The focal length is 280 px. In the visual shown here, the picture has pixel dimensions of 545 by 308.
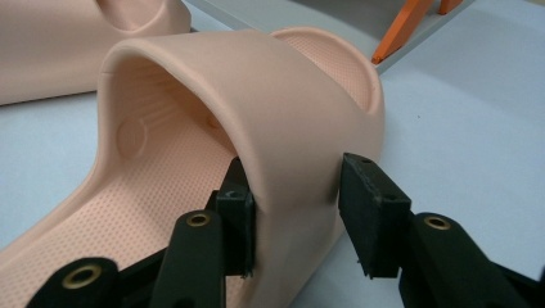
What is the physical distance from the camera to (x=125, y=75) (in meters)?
0.097

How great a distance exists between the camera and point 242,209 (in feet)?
0.220

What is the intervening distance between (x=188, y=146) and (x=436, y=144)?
0.483 feet

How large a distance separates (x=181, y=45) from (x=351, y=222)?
0.070 meters

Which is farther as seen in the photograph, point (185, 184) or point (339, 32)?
point (339, 32)

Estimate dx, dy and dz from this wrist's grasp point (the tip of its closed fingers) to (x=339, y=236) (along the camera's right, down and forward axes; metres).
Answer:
(0.023, 0.033, 0.020)

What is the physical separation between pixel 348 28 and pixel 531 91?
0.142 m

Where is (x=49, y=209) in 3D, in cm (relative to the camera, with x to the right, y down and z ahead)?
(-11.4, 2.9, 14.2)

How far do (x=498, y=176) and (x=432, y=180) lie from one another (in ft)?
0.128

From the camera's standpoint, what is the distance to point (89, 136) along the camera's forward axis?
6.76 inches

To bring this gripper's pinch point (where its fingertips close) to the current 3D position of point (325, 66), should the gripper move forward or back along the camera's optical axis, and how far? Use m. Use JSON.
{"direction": "forward", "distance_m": 0.063}

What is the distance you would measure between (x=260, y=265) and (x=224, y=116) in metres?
0.040

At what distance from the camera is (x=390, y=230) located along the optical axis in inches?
2.66

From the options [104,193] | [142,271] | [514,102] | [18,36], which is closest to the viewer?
[142,271]

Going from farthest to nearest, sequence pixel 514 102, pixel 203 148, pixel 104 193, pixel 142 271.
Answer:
pixel 514 102, pixel 203 148, pixel 104 193, pixel 142 271

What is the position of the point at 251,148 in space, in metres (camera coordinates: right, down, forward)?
(-0.005, -0.001, 0.067)

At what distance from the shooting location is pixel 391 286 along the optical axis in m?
0.123

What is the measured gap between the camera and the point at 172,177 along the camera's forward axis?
12.2 cm

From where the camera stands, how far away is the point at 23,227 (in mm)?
136

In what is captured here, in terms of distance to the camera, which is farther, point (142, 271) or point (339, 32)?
point (339, 32)

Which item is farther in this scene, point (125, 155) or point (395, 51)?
point (395, 51)

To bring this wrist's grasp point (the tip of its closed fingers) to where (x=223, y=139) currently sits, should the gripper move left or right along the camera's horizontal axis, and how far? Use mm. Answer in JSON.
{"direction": "left", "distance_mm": 34}

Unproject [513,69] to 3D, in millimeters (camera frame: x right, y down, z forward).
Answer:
(191, -67, 219)

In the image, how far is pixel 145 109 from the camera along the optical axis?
0.380 ft

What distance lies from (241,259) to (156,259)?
20 mm

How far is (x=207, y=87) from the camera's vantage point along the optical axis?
0.219 ft

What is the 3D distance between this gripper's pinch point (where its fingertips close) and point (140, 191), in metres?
0.065
